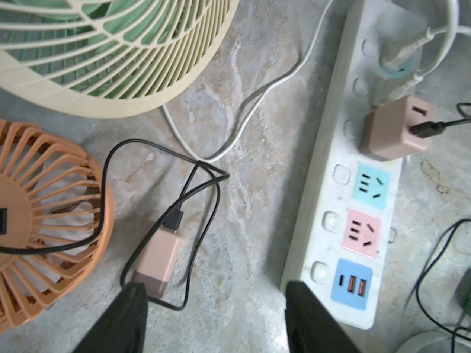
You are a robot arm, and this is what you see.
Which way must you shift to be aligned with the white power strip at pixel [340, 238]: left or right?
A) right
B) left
A
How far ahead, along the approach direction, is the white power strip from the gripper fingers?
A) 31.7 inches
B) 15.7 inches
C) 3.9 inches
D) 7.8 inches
C
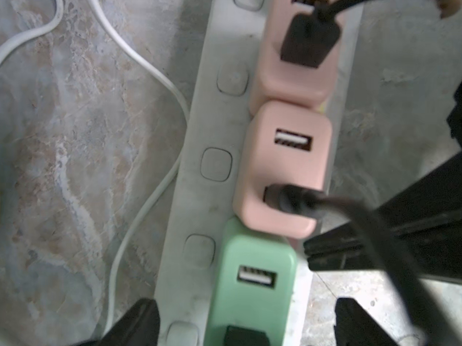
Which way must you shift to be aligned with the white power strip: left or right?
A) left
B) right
A
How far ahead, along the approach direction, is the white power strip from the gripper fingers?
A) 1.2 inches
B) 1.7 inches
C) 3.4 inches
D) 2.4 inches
D
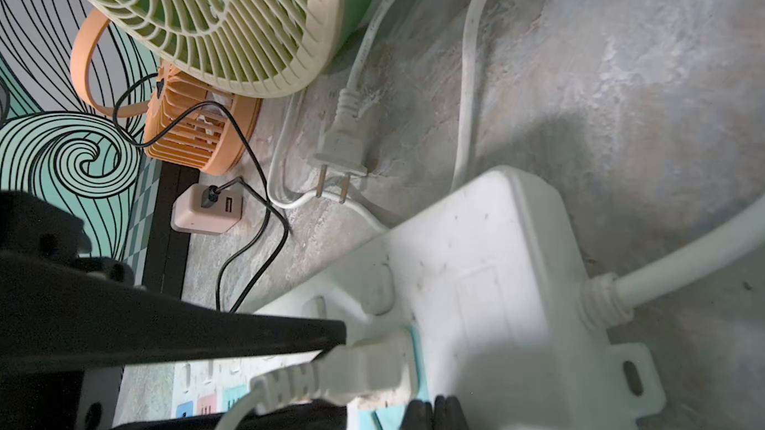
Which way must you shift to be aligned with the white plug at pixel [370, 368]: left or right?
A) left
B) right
A
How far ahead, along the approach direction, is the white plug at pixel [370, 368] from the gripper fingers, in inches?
0.7 inches
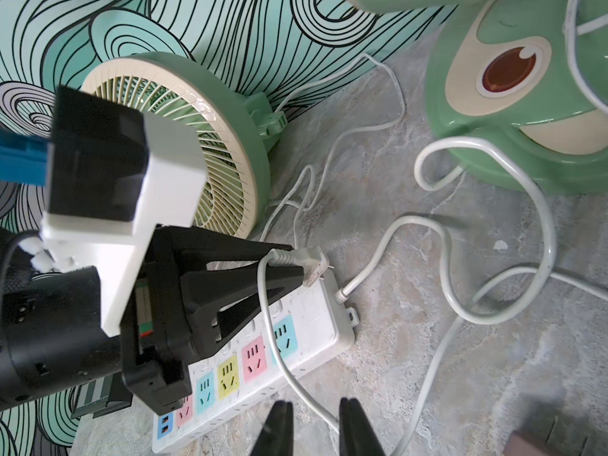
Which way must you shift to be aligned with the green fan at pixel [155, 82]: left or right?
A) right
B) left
B
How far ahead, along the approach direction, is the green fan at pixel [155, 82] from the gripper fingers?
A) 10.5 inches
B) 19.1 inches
A
